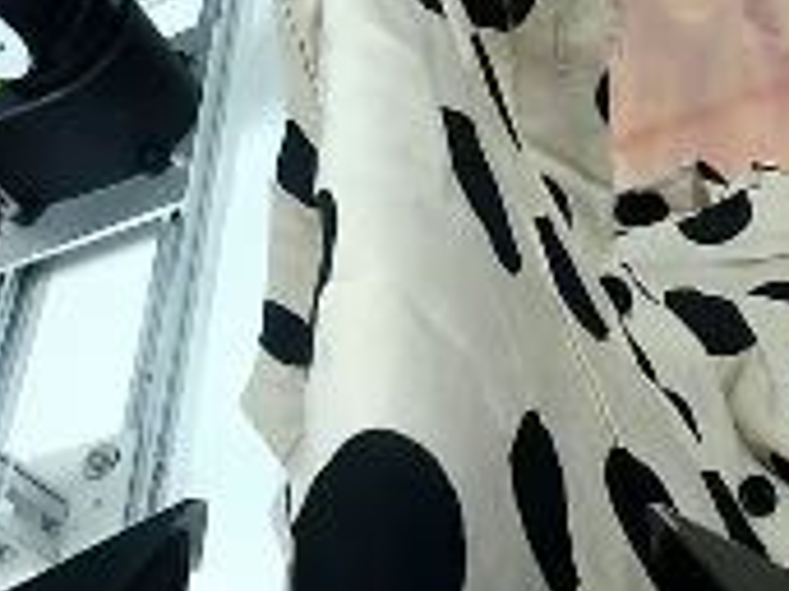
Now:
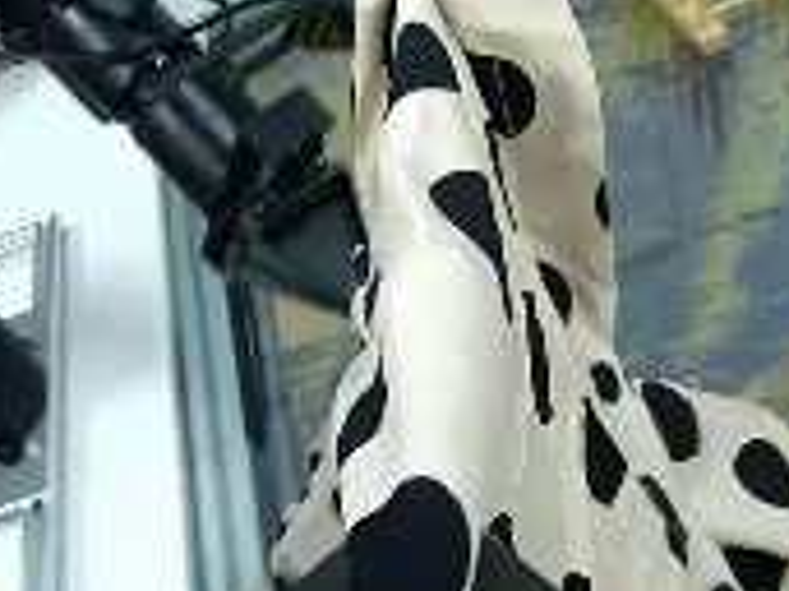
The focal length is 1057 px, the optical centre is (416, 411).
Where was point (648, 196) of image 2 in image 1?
out of view
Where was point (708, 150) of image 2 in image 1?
out of view
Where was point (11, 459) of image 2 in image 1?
[157, 169]
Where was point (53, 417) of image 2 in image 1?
[202, 130]
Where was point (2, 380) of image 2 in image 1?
[150, 87]
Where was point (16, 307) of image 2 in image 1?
[180, 25]
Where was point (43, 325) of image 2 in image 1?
[204, 41]
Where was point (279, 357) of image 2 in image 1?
hidden
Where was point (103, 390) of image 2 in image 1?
[255, 106]
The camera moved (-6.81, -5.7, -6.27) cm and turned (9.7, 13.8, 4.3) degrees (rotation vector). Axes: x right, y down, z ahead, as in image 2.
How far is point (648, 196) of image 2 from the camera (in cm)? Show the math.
Same point in image 1: out of view, so can't triangulate
Depth by eye ≈ 70.0 cm
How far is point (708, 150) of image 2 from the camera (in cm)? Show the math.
Same point in image 1: out of view, so can't triangulate
Depth by eye ≈ 71.3 cm
